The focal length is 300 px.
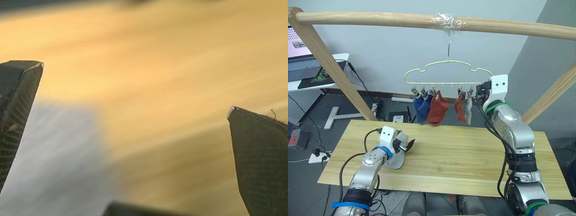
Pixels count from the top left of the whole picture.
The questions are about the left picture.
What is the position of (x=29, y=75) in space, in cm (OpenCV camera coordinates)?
(-3.2, -0.9, 8.1)

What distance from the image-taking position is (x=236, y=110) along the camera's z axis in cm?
10.8

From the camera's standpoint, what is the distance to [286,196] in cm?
8.0

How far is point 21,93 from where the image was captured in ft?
0.248

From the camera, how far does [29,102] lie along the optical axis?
86 millimetres

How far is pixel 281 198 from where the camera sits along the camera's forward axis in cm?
8.2

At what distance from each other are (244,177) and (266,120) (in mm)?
20

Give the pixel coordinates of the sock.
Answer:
(52, 203)

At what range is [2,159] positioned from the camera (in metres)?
0.068

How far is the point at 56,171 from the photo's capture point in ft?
0.538

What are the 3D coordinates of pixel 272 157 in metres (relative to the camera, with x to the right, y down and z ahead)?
(0.035, 0.014, 0.087)

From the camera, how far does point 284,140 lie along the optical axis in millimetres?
83

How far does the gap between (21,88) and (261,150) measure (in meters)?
0.070
